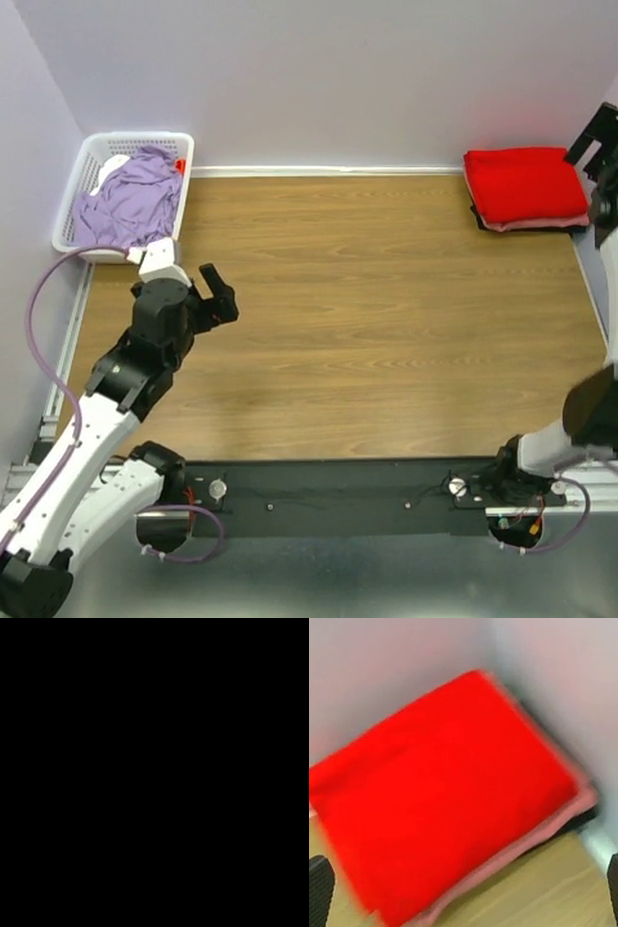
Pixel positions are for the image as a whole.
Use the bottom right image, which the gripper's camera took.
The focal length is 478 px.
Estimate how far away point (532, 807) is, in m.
0.46
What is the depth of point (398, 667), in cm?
51.0
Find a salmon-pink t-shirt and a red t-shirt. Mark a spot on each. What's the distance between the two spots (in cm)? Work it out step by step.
Salmon-pink t-shirt: pixel (514, 854), depth ≈ 47.5 cm
Red t-shirt: pixel (441, 795), depth ≈ 47.4 cm
Gap across the image ≈ 9.3 cm
Depth gap = 47.5 - 47.4 = 0.1 cm
Straight-line distance = sqrt(gap across the image^2 + depth gap^2) = sqrt(9.3^2 + 0.1^2) = 9.3 cm
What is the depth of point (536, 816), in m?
0.47
